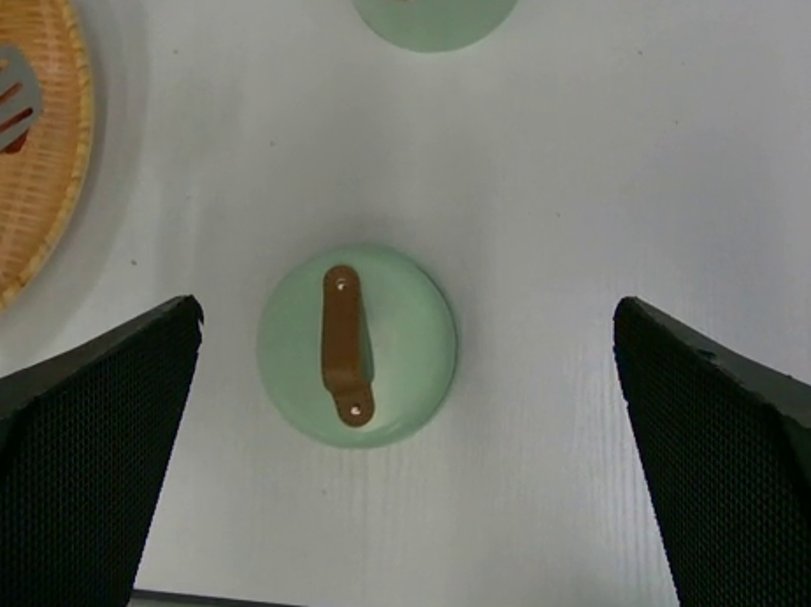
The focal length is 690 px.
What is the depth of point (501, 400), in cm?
36.6
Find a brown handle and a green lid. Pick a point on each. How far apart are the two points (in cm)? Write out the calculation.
Brown handle: pixel (341, 328), depth: about 34.5 cm
Green lid: pixel (373, 364), depth: about 34.9 cm
Offset across the image: about 2.4 cm
Depth offset = 34.9 - 34.5 = 0.4 cm
Distance = sqrt(offset across the image^2 + depth offset^2) = sqrt(2.4^2 + 0.4^2) = 2.4 cm
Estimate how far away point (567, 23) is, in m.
0.40
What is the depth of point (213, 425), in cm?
38.4
